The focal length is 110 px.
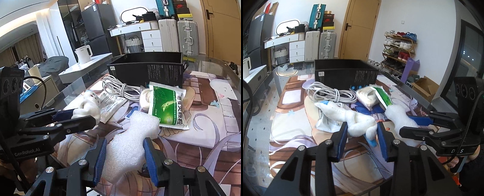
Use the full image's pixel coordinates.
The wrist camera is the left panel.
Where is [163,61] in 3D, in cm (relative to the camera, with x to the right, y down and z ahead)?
(12.5, -10.9, 30.6)

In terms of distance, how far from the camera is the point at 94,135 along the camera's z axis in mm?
186

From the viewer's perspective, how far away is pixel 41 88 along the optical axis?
2.098 ft

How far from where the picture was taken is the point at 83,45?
2.58m

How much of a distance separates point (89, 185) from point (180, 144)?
13.0 centimetres

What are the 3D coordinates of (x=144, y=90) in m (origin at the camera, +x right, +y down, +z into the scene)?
(0.048, -0.016, 0.226)

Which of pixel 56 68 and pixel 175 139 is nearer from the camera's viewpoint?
pixel 175 139

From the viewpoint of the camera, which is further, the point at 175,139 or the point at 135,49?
the point at 135,49

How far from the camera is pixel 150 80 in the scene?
241 millimetres

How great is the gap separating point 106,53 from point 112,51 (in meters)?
0.14

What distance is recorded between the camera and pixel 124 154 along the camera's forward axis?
9.9cm

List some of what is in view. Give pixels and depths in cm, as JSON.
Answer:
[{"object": "white foam block", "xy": [130, 142], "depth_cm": 10.8}, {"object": "green sachet", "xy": [168, 107], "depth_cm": 15.7}]

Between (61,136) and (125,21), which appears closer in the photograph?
(61,136)

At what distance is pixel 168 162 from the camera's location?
0.07 meters

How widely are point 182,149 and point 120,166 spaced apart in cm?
9.0

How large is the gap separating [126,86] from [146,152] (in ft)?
0.61

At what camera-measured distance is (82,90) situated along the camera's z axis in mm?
373

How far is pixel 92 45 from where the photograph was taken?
7.971 feet
